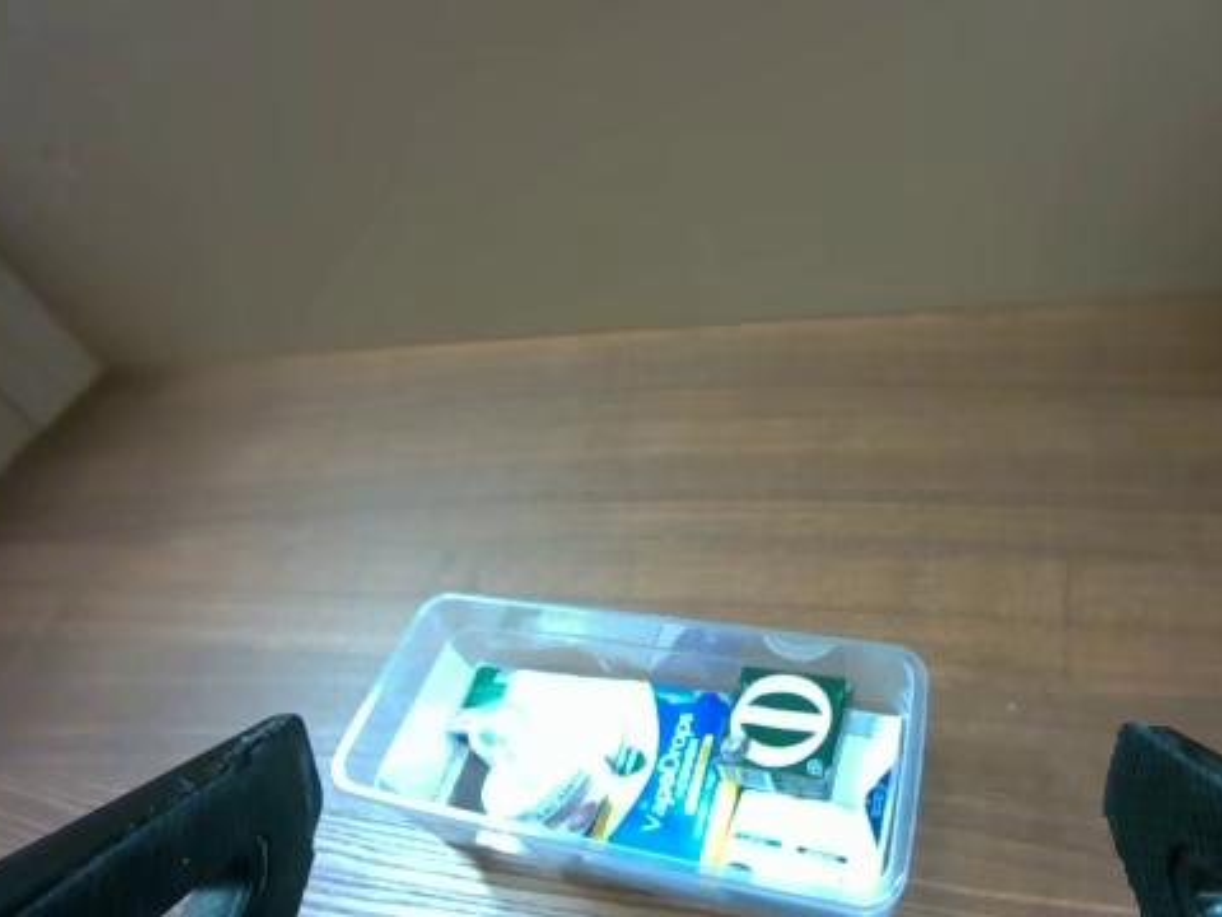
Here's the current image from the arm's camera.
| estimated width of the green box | 6.0 cm |
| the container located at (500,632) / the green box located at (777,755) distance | 20.7 cm |
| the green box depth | 43.8 cm |
